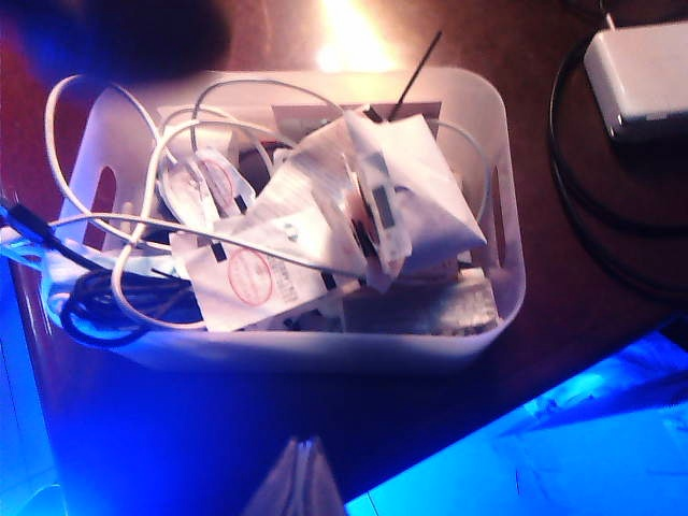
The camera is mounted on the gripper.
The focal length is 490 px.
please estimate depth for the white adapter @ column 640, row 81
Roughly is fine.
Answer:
approximately 33 cm
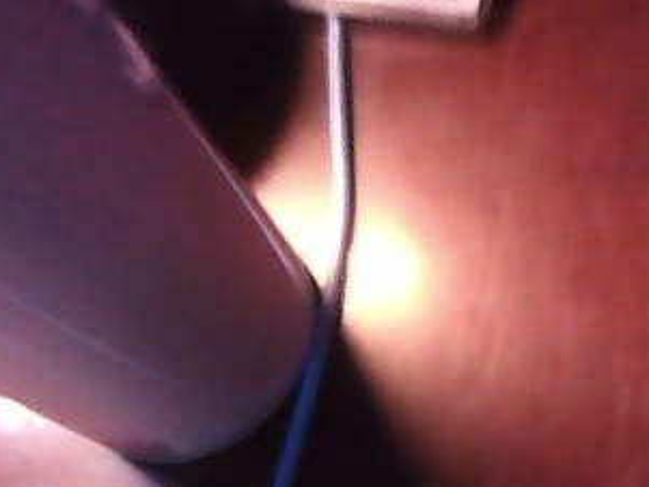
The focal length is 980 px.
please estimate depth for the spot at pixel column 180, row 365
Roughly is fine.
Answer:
approximately 19 cm
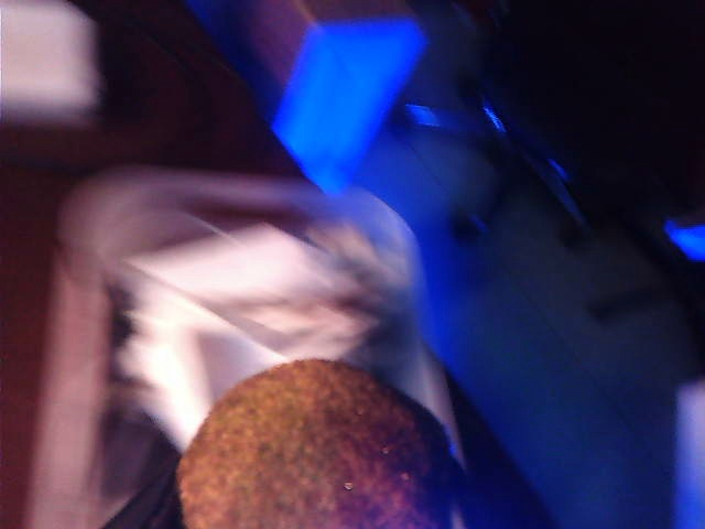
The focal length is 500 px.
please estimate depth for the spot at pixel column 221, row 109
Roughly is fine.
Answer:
approximately 36 cm
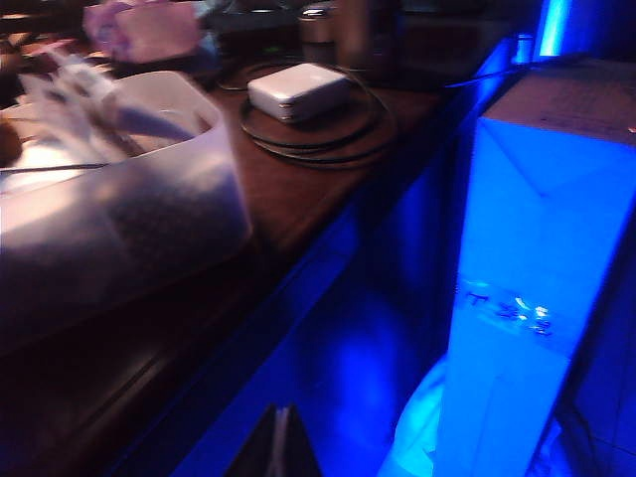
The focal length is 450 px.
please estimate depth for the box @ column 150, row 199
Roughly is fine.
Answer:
approximately 25 cm
